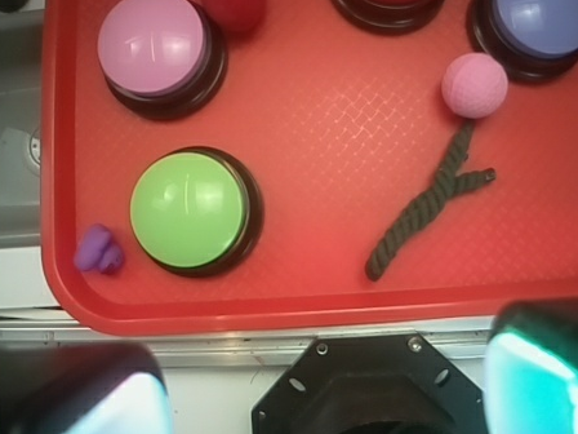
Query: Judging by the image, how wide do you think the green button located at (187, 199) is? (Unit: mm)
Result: 71
